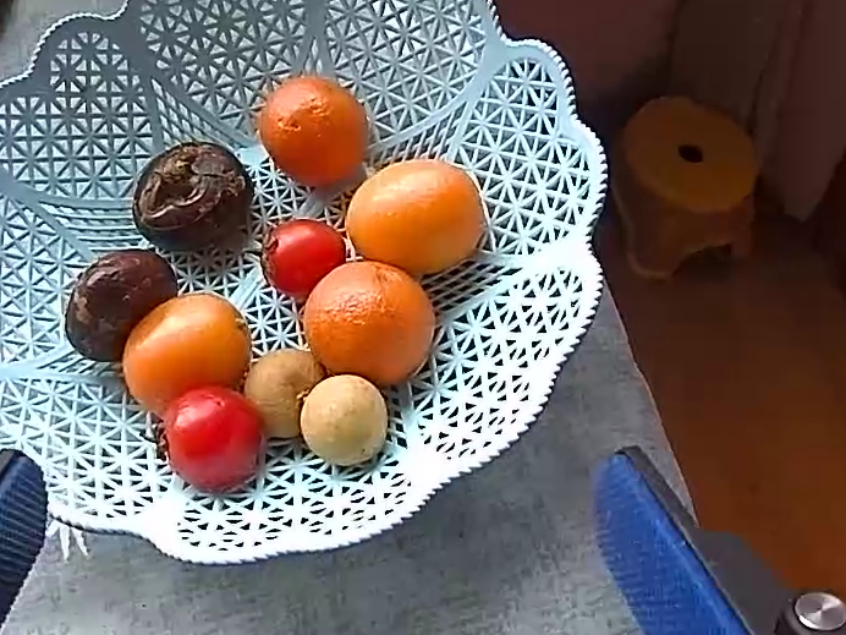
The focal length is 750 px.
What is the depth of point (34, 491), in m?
0.11
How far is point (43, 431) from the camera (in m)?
0.22
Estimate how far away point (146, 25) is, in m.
0.28
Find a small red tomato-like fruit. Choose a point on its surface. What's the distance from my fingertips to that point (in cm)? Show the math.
Where the fingertips would meet: pixel (320, 464), depth ≈ 12.9 cm
Small red tomato-like fruit: pixel (215, 433), depth ≈ 20.6 cm
Forward = object depth - fingertip depth = 20.6 - 12.9 = 7.7 cm
Right of the fingertips ≈ -2.9 cm
Down from the fingertips ≈ 1.3 cm
Total distance = √(forward² + right² + down²) = √(7.7² + (-2.9)² + 1.3²) = 8.3 cm
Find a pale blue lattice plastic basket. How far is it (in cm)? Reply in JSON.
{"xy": [196, 47], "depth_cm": 28.7}
